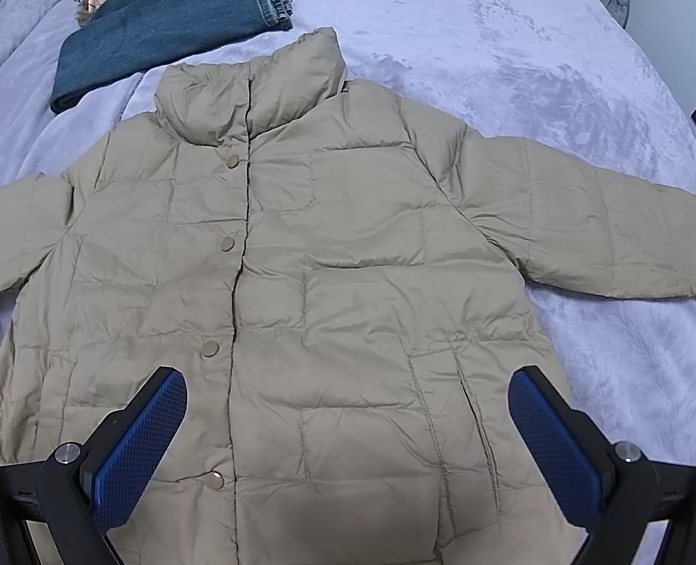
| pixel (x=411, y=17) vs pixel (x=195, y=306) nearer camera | Pixel (x=195, y=306). |
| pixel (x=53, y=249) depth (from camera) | 0.32m. |
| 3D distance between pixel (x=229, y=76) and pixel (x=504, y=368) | 0.41m. |
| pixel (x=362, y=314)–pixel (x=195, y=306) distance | 0.14m. |
